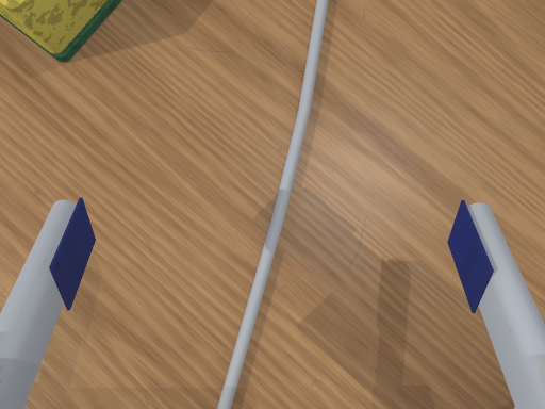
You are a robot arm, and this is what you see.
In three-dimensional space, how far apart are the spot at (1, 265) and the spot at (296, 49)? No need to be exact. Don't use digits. thirteen centimetres
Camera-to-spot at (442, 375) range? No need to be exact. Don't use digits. seventeen centimetres
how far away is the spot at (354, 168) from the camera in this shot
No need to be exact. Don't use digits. eighteen centimetres
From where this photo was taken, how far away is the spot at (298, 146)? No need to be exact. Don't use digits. eighteen centimetres
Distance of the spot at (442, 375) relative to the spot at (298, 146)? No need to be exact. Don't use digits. nine centimetres
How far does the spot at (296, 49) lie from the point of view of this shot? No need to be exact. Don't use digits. nineteen centimetres
